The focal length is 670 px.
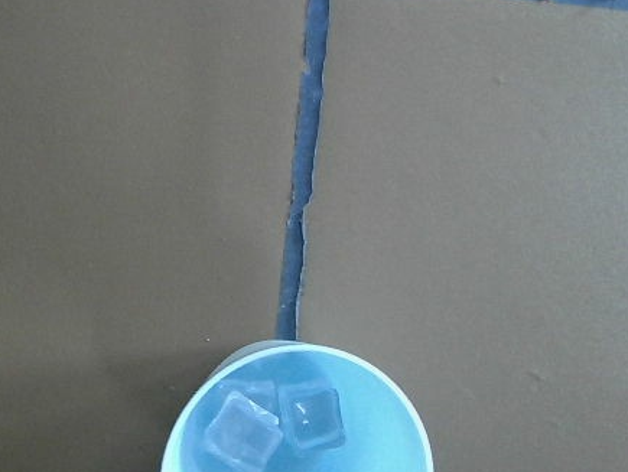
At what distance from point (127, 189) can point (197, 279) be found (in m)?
0.045

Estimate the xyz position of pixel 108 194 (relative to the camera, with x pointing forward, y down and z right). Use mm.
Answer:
(264, -17, -82)

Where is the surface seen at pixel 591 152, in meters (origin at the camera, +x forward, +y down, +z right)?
(0.295, -0.036, 0.118)

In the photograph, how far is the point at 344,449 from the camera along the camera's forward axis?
0.837ft

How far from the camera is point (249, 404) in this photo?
0.263 m

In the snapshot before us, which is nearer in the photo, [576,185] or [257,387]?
[257,387]

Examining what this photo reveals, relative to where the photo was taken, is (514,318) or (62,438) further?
(514,318)

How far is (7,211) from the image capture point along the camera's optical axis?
0.845 ft

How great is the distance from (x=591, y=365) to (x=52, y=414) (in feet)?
0.731

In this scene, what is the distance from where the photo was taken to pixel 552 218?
0.959 ft

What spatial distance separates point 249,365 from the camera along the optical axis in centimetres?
26.4

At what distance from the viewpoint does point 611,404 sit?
0.969 feet

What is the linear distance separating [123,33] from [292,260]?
115 millimetres

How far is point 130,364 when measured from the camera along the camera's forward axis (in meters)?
0.264

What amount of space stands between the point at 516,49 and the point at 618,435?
16.9cm

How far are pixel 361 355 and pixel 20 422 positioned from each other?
0.452 ft

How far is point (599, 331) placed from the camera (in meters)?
0.295

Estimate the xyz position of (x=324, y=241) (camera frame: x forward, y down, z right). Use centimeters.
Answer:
(27.7, 0.2, 0.4)

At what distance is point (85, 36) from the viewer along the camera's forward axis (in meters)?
0.263
